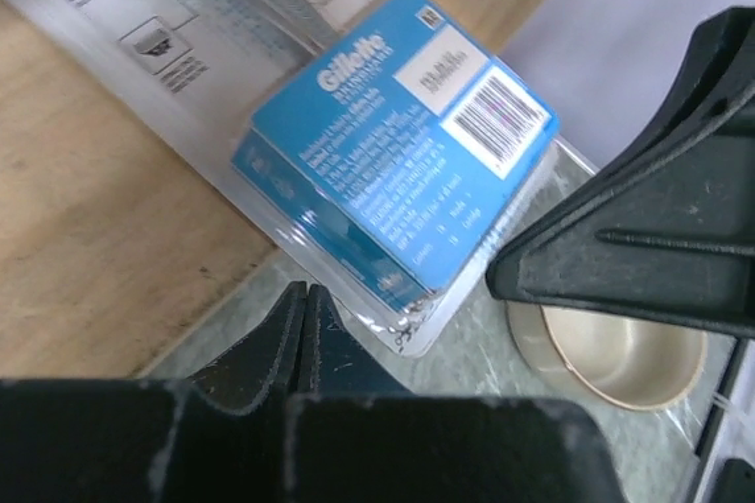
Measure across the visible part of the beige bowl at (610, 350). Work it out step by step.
True span ≈ 12.7 cm
Edges: (515, 343), (698, 376)
Span in pixels = √((698 - 515)² + (376 - 343)²) = 186 px
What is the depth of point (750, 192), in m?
0.145
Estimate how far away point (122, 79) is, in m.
0.152
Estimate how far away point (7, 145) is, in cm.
13.8
